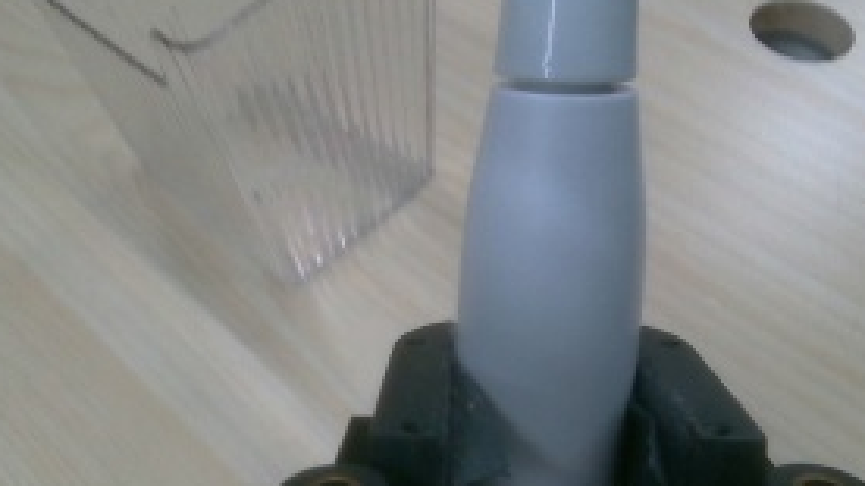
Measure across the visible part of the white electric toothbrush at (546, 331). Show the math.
Real size ≈ 2.3 cm
Endpoints: (458, 331), (637, 333)
Apparent size = √((637 − 458)² + (333 − 331)²) = 179 px
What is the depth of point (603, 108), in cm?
7.7
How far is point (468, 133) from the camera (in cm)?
29.6
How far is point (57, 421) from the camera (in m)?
0.226
